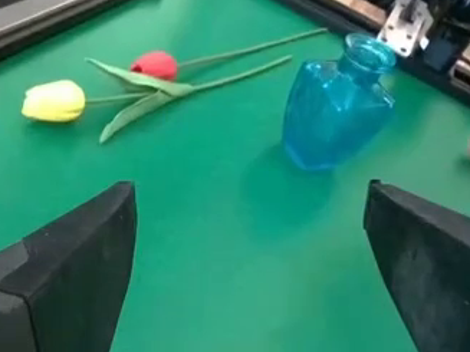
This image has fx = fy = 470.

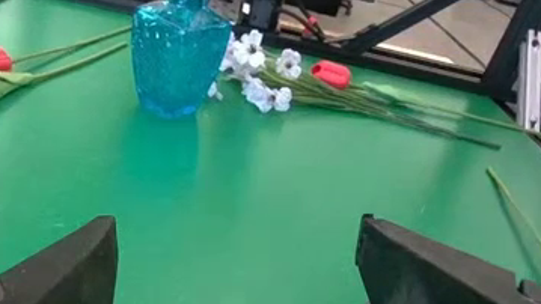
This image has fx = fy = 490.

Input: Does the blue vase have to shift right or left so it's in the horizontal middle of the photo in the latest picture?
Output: Right.
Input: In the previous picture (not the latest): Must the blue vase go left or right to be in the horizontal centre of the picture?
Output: Left.
